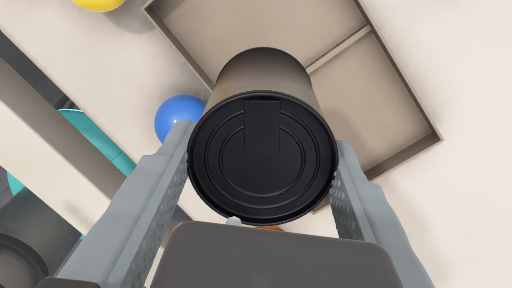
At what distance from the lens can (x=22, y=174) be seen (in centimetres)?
48.2

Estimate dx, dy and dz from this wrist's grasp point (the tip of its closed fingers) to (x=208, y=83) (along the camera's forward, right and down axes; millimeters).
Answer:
(180, -49, -61)

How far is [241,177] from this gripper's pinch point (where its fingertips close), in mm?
24

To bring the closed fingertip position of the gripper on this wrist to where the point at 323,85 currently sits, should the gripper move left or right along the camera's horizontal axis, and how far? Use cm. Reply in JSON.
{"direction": "right", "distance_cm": 6.6}

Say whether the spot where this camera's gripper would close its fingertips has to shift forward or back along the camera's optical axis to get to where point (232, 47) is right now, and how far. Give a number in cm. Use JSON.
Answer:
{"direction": "forward", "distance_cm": 17.9}

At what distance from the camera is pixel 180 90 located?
1.221ft

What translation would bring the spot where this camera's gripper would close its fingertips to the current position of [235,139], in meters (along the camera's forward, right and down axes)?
(-0.026, -0.011, -0.003)

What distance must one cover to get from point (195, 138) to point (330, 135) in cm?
5.3

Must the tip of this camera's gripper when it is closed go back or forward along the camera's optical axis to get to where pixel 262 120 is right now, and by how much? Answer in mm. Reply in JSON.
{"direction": "back", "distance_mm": 33}

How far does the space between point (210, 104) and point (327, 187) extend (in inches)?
2.34

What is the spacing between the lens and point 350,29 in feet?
1.107

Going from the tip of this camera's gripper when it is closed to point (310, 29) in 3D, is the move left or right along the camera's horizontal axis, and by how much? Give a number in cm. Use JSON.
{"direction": "right", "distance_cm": 4.9}

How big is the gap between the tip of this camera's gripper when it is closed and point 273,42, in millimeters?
203

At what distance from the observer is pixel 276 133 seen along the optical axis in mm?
138

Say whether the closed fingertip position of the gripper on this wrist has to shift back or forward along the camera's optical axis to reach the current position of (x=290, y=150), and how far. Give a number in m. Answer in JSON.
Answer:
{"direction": "back", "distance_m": 0.025}

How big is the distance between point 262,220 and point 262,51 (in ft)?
0.317

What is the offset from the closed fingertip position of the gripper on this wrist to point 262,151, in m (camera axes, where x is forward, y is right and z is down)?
(-0.027, 0.000, 0.002)

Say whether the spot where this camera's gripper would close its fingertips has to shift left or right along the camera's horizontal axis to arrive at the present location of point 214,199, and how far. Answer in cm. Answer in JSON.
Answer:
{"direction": "left", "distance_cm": 2.1}

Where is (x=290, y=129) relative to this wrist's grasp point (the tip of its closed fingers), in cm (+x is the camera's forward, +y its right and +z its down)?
(-2.9, 1.1, -0.7)

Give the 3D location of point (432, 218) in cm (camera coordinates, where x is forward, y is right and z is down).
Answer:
(43.4, 21.6, 9.1)
